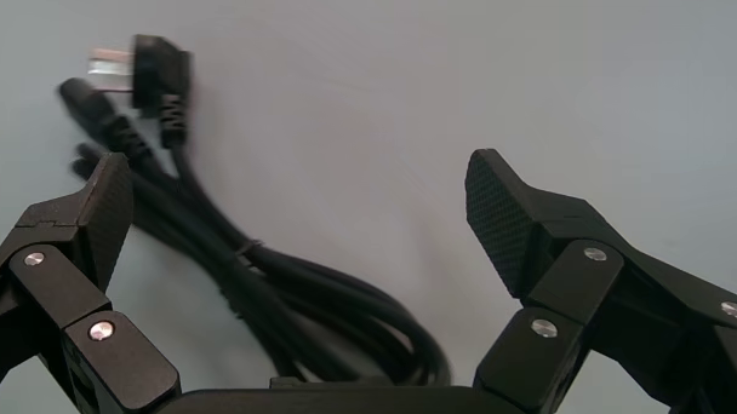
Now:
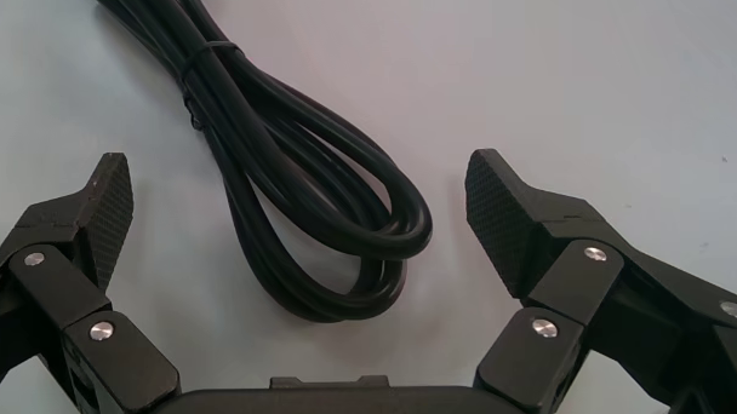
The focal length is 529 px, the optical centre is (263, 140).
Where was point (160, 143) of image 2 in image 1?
[200, 326]
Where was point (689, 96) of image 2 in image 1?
[630, 189]
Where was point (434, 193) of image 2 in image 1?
[444, 321]
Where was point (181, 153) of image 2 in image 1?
[221, 331]
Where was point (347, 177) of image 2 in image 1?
[370, 330]
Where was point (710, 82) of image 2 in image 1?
[644, 174]
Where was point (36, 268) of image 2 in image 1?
on the gripper
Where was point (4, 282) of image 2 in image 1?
on the gripper
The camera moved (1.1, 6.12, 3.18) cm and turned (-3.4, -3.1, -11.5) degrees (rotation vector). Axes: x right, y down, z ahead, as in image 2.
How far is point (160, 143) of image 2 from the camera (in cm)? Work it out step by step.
In image 1: (200, 326)
Lens distortion: small
Corrected for the turn = (200, 326) rotated by (3.4, 3.1, 11.5) degrees = (198, 278)
Parallax in y = 278 - 143 = 135 px
Pixels from centre = 278 - 140 = 138 px
Depth = (focal length * move down - pixels from centre * move ahead) / parallax = (529 * 6.12 - 138 * 3.18) / 135 = (3237.48 - 438.84) / 135 = 2798.64 / 135 = 20.7 cm
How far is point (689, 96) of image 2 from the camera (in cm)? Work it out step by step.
In image 1: (630, 189)
Lens distortion: small
Corrected for the turn = (630, 189) rotated by (3.4, 3.1, 11.5) degrees = (656, 236)
Parallax in y = 236 - 96 = 140 px
Pixels from centre = 236 - 140 = 96 px
Depth = (focal length * move down - pixels from centre * move ahead) / parallax = (529 * 6.12 - 96 * 3.18) / 140 = (3237.48 - 305.28) / 140 = 2932.2 / 140 = 20.9 cm
